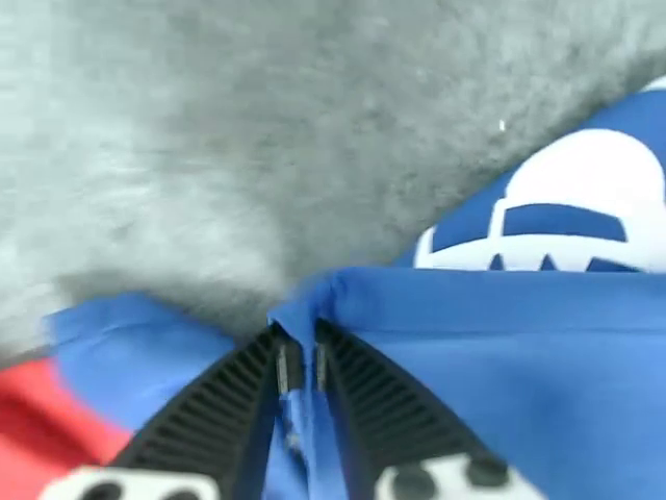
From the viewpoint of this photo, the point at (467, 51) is 13.2cm away.
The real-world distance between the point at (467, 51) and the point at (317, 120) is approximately 4.6cm.
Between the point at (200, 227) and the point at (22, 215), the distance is 5.7cm.
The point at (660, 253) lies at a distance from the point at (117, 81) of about 16.0cm.
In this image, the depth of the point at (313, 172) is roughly 14.6cm.
